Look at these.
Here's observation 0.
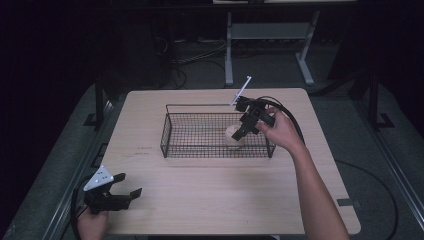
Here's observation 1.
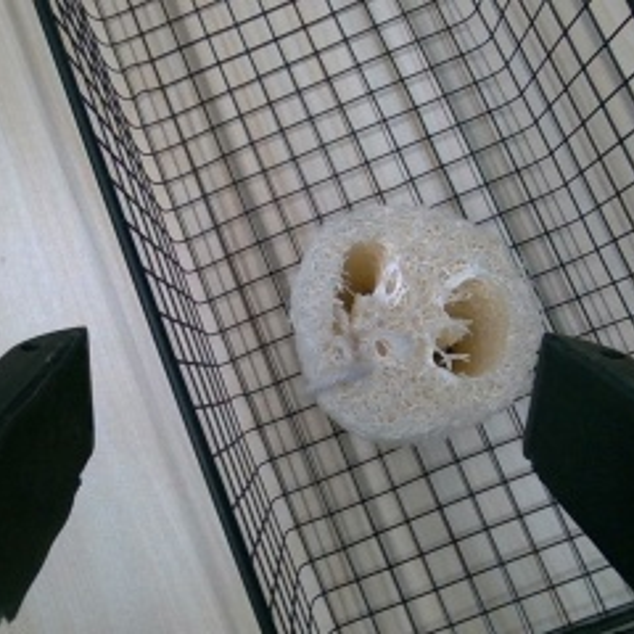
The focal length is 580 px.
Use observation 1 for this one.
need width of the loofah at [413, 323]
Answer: 5.9 centimetres
